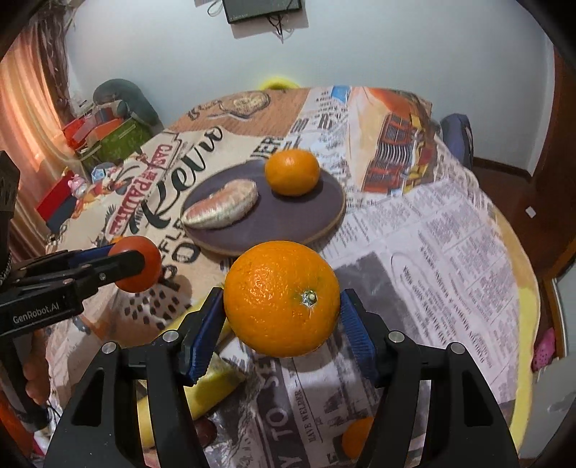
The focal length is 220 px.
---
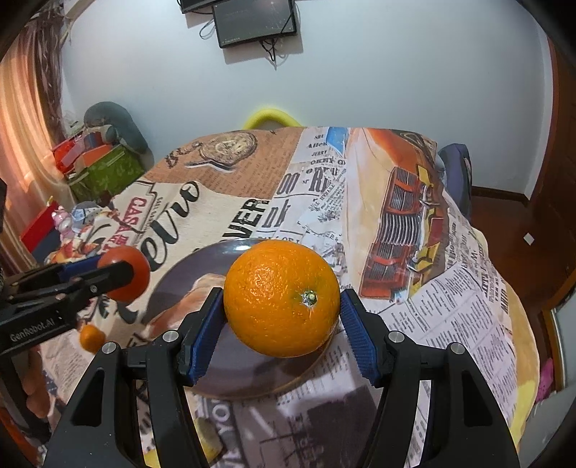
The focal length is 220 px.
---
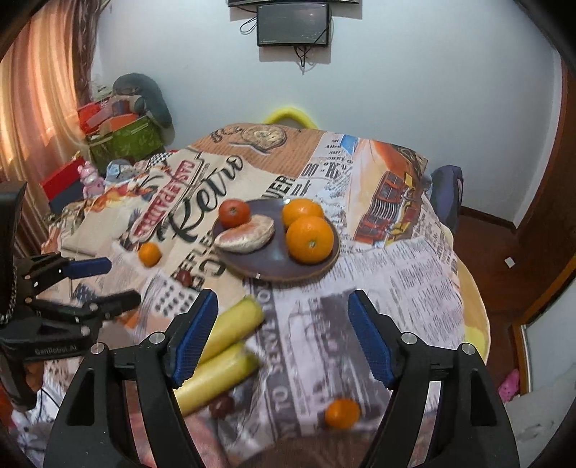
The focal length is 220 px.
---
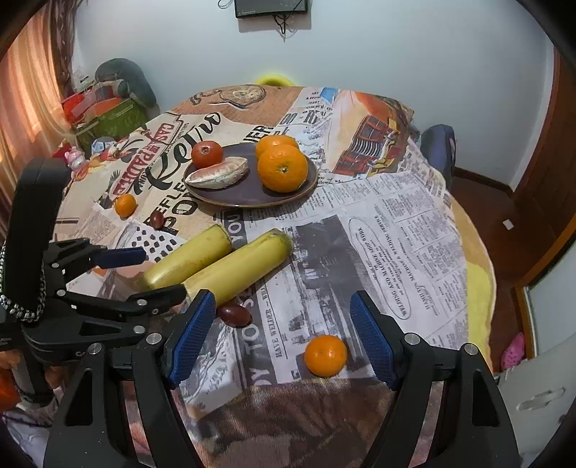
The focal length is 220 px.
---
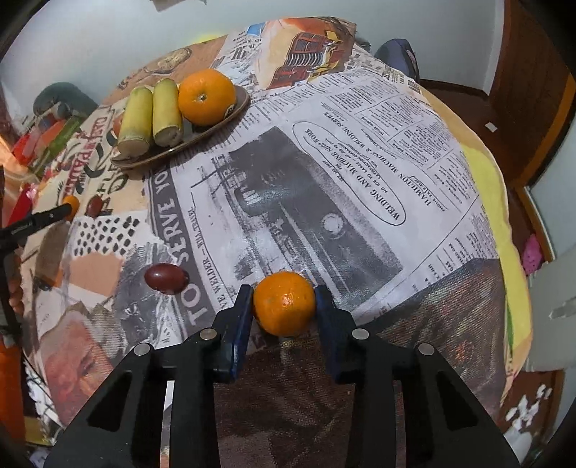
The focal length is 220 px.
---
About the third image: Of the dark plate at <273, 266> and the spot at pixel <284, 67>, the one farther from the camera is the spot at pixel <284, 67>.
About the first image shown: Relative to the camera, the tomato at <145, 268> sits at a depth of 5.9 inches.
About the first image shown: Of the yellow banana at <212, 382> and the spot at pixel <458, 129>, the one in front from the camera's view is the yellow banana at <212, 382>.
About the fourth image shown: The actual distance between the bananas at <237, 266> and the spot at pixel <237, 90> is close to 22.9 inches.
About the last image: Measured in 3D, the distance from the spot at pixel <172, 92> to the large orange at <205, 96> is 2.6 inches.
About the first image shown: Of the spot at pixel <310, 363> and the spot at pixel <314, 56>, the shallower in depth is the spot at pixel <310, 363>.
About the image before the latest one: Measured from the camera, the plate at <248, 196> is 11.2 inches away.
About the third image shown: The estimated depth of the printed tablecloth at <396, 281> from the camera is 11.2 inches.
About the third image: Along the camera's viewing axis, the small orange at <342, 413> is 6.1 inches out.
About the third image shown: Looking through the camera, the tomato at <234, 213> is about 12.7 inches away.
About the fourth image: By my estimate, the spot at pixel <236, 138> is 16.8 inches from the camera.
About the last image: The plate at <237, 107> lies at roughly 8.2 inches from the camera.
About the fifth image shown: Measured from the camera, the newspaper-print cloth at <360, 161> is 6.1 inches away.
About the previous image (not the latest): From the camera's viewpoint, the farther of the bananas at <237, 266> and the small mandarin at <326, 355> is the bananas.
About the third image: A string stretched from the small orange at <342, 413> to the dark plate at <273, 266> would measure 7.9 inches.
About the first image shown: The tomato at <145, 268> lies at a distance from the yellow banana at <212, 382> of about 3.8 inches.
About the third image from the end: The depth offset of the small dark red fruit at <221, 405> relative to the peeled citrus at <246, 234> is -5.7 inches.
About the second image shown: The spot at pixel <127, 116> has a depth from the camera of 41.1 inches.
